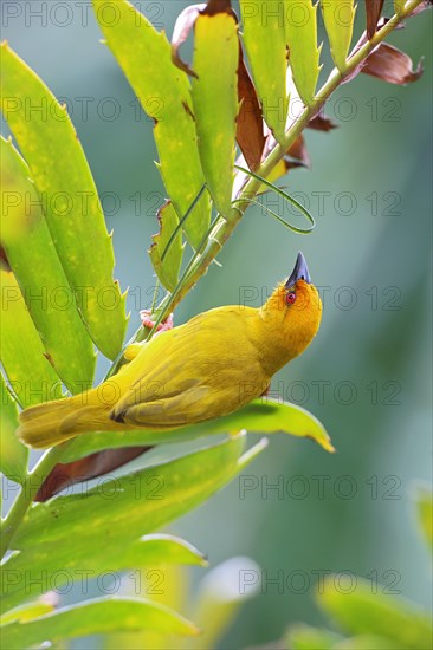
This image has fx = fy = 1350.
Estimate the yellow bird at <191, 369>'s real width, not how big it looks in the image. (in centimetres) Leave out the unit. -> 4.2
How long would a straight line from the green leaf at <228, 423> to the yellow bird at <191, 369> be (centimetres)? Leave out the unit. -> 5.5
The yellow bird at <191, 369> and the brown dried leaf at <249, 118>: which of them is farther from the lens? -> yellow bird
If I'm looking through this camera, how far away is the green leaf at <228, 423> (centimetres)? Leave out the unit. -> 53.0
